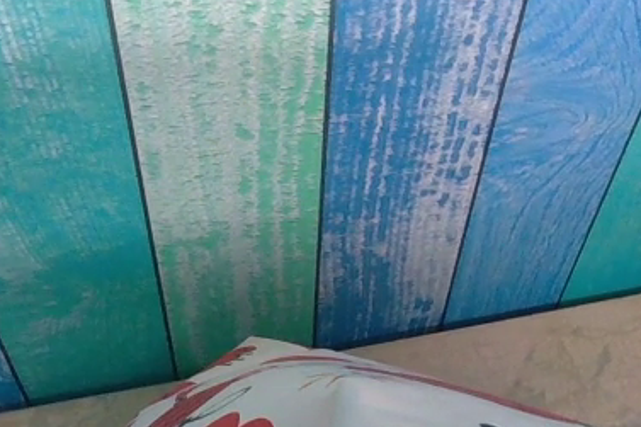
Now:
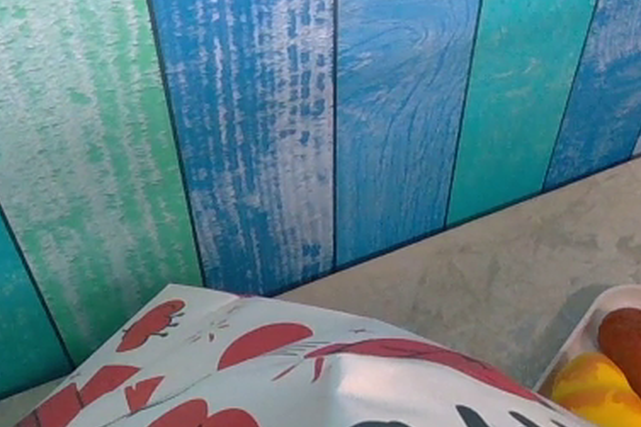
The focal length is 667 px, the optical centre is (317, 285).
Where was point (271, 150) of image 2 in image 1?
[408, 206]
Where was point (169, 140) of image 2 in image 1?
[315, 183]
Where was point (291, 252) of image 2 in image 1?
[404, 303]
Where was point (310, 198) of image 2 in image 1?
[434, 256]
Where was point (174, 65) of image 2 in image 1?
[337, 116]
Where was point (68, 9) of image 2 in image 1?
[254, 53]
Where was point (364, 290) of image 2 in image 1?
[469, 354]
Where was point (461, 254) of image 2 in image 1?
[573, 336]
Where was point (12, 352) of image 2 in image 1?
[126, 352]
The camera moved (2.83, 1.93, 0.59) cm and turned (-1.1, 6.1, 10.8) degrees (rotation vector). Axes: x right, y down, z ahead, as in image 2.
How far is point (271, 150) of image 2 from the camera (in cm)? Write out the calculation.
Same point in image 1: (408, 206)
Lens distortion: small
Without the rotation = (408, 206) rotated by (1.1, -6.1, -10.8) degrees = (320, 185)
Shift in x = 320 - 271 = 49 px
Pixels from centre = 320 - 317 = 3 px
Depth = (focal length * move right - pixels from centre * move ahead) / shift = (667 * 2.83 - 3 * 0.59) / 49 = (1887.61 - 1.77) / 49 = 1885.84 / 49 = 38.5 cm
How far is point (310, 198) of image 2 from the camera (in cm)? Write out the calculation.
Same point in image 1: (434, 256)
Lens distortion: small
Without the rotation = (434, 256) rotated by (1.1, -6.1, -10.8) degrees = (354, 229)
Shift in x = 354 - 310 = 44 px
Pixels from centre = 354 - 317 = 37 px
Depth = (focal length * move right - pixels from centre * move ahead) / shift = (667 * 2.83 - 37 * 0.59) / 44 = (1887.61 - 21.83) / 44 = 1865.78 / 44 = 42.4 cm
